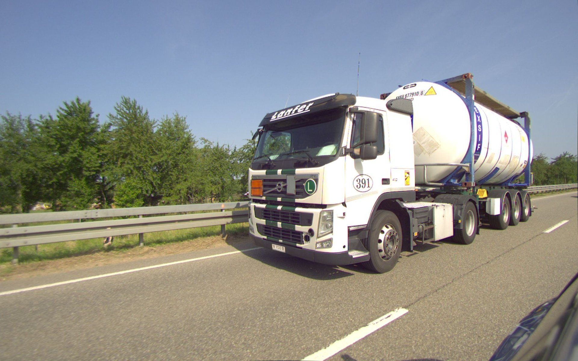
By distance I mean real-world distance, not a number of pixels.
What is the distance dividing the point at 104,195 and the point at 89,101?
11.8m

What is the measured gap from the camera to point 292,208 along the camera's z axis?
210 inches

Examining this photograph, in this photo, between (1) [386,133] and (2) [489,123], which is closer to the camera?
(1) [386,133]

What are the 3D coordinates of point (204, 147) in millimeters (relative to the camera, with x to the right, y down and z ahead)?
(-11104, -3897, 40995)

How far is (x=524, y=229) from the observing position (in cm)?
881

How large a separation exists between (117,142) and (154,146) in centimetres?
437

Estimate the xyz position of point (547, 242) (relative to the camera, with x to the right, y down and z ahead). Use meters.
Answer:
(6.20, 1.49, 7.07)

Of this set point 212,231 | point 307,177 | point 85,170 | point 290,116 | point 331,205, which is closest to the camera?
point 331,205

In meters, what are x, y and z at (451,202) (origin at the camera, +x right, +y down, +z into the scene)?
(3.64, 0.53, 6.54)

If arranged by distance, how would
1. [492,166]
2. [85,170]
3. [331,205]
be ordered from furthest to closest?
[85,170]
[492,166]
[331,205]

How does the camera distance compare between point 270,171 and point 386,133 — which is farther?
point 270,171

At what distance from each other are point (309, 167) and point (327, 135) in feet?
7.98

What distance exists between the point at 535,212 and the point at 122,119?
116 ft

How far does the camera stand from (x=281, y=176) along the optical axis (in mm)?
5566

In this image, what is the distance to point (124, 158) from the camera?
103 feet

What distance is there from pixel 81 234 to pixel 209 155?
36.4m

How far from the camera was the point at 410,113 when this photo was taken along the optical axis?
771 centimetres

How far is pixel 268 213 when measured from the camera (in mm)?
6012

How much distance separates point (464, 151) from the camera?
7.05 metres

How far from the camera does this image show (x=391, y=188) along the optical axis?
15.8 ft

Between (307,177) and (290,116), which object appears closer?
(307,177)

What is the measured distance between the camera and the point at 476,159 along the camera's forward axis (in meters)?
7.23

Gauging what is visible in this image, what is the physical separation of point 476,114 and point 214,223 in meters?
6.83
